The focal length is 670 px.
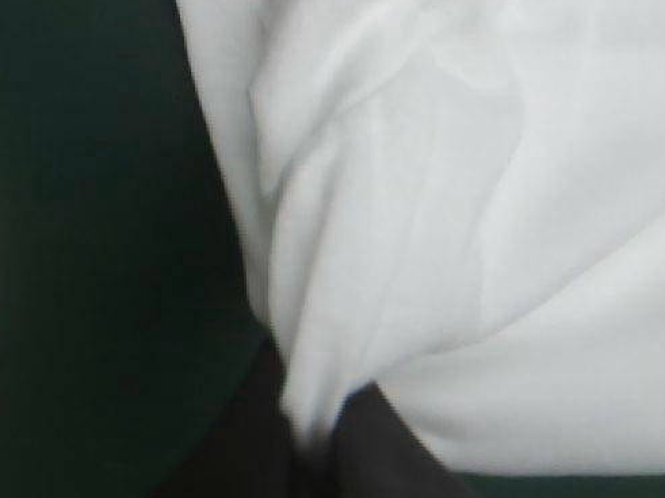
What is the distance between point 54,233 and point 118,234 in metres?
0.019

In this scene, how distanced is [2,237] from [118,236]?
0.034m

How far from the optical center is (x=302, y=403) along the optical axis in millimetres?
97

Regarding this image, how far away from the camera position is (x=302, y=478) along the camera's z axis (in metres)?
0.097

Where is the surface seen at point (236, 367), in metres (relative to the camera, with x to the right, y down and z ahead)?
(-0.032, 0.039, 0.223)

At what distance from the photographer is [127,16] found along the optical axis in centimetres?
19.9

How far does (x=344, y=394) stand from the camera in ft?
0.313

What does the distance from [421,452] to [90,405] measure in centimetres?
16.3

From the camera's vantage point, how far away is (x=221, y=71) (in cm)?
19.8

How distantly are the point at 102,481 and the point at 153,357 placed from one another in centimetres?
4.4

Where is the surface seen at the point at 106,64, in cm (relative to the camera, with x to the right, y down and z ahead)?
(-6.9, -5.6, 20.0)

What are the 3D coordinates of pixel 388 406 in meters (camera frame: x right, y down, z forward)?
(0.008, 0.022, 0.094)

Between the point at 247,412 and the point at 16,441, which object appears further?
the point at 16,441

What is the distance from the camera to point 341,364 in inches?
4.09

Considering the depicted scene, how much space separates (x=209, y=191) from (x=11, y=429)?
98mm

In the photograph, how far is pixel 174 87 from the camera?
0.205m

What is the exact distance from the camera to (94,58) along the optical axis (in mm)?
199

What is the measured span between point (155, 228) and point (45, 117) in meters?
0.047

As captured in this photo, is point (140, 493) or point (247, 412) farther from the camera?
point (140, 493)

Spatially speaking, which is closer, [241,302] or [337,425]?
[337,425]

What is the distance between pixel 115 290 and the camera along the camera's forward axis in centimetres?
21.2
